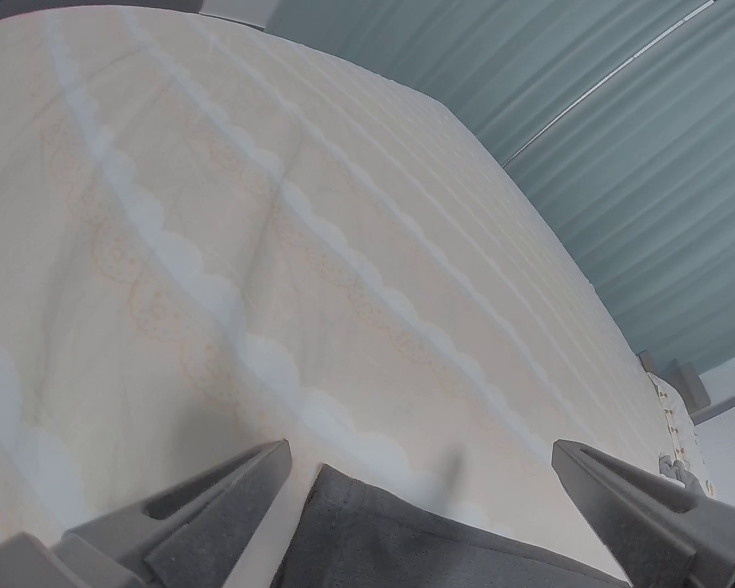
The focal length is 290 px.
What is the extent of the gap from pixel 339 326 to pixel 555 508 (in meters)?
0.188

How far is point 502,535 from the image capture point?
10.7 cm

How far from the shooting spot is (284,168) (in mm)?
172

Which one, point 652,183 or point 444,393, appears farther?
point 652,183

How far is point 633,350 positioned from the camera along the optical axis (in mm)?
1159

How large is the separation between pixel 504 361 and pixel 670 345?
1783 mm

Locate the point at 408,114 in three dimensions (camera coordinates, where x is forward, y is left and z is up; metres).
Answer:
(0.474, -0.065, 0.329)

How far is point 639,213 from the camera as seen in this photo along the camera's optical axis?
0.913 meters

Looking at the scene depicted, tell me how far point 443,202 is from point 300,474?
0.284 metres

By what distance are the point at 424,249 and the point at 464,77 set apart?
1331 millimetres

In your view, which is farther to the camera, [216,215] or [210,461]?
[216,215]

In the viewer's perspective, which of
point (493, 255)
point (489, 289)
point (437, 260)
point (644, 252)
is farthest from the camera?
point (644, 252)

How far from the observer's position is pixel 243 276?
0.116 metres

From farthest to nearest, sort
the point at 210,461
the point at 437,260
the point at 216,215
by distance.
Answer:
1. the point at 437,260
2. the point at 216,215
3. the point at 210,461

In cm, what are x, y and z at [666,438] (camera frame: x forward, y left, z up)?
(55.5, -96.9, -48.2)

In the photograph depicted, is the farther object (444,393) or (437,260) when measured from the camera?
(437,260)

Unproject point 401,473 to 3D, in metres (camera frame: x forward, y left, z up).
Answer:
(0.104, -0.012, -0.073)

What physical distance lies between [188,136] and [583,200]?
1.421 meters

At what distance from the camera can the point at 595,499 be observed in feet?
0.166

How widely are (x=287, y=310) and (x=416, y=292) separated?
0.281ft

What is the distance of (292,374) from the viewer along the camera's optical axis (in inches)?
4.15

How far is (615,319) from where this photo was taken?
1155mm

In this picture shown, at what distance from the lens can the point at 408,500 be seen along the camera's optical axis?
9.8 cm
